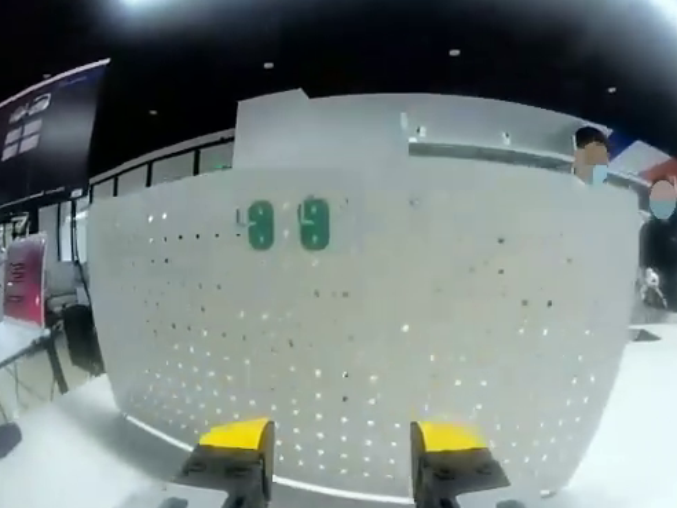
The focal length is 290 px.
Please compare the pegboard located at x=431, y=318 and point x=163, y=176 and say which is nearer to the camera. pegboard located at x=431, y=318
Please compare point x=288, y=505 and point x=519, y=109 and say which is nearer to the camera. point x=288, y=505
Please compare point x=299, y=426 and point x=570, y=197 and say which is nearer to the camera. point x=570, y=197
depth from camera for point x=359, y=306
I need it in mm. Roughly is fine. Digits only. 237
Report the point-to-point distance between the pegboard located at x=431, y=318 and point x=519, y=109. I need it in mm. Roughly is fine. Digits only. 3190
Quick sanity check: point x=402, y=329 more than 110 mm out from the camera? Yes.
